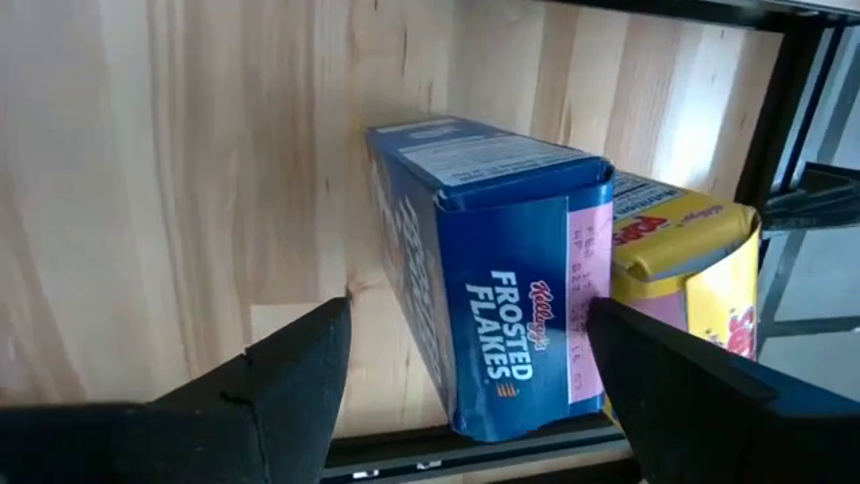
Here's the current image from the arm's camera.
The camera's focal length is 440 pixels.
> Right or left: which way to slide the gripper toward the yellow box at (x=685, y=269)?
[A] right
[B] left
[A]
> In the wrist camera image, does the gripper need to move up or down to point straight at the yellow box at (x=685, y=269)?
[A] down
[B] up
[B]
